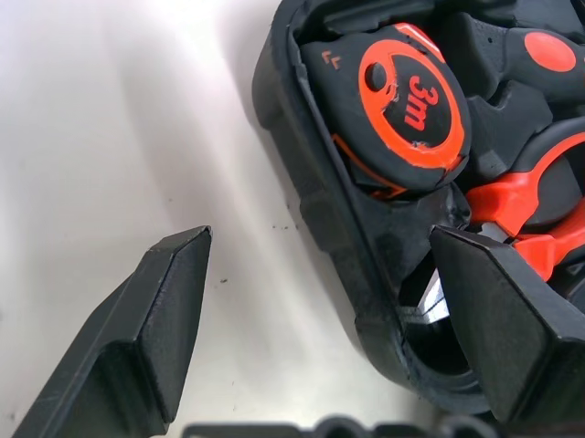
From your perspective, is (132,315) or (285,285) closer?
(132,315)

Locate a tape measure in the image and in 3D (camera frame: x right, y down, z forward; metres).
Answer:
[402,101], at (0.034, -0.037, 0.111)

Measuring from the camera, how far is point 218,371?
10.5cm

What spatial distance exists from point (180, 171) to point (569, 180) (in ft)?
0.477

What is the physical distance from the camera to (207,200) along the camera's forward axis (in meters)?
0.112

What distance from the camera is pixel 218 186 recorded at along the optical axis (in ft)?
0.376

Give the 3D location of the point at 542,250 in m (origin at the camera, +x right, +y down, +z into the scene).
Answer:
(0.087, 0.011, 0.124)

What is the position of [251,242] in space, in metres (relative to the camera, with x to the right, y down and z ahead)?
(-0.013, 0.007, 0.115)

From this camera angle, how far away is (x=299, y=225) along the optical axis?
4.89 inches

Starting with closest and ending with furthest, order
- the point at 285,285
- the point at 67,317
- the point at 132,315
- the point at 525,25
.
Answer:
the point at 132,315, the point at 67,317, the point at 285,285, the point at 525,25

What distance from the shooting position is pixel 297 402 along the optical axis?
0.368 ft

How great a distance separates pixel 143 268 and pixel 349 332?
7.7cm

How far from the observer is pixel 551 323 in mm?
60

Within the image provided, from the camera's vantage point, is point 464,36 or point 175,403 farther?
point 464,36

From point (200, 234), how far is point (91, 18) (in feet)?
0.252

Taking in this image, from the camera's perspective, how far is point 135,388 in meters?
0.063

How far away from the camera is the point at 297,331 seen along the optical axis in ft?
0.383

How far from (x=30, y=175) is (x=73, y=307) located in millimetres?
38
